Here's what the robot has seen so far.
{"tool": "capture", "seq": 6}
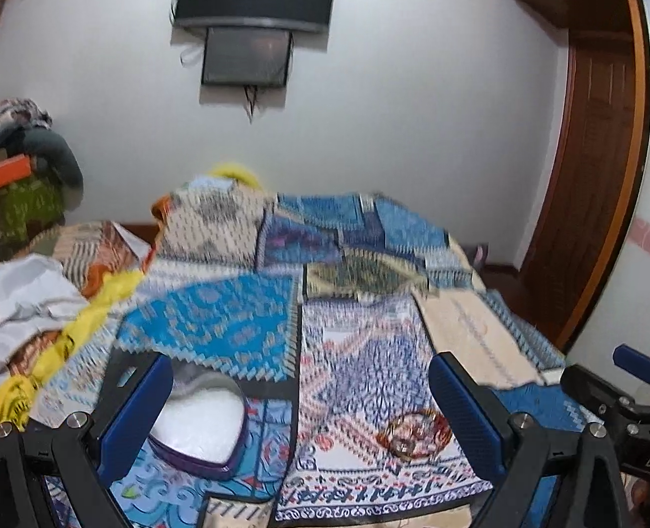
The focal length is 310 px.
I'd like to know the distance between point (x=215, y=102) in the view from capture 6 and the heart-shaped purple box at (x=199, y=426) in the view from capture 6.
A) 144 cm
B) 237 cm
A
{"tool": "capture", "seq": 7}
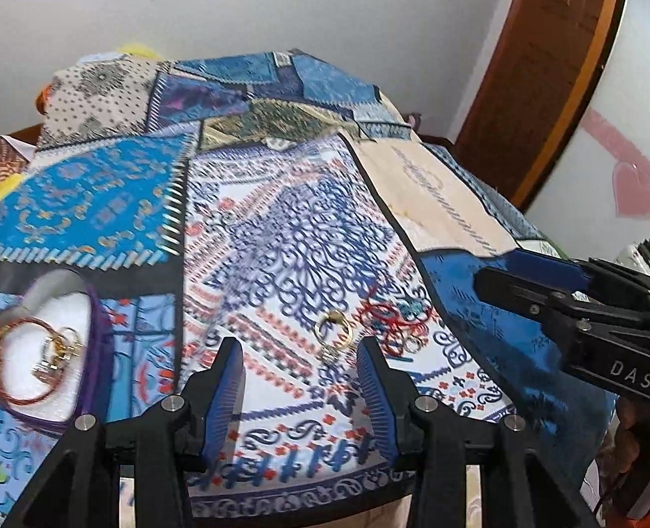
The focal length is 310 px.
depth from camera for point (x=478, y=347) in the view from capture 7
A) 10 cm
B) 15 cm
B
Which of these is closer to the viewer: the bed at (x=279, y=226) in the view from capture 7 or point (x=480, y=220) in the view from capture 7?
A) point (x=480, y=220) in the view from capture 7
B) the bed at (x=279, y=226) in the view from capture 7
B
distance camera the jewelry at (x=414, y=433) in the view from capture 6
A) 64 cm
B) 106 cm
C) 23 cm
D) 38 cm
C
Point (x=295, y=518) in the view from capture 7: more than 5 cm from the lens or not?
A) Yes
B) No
A
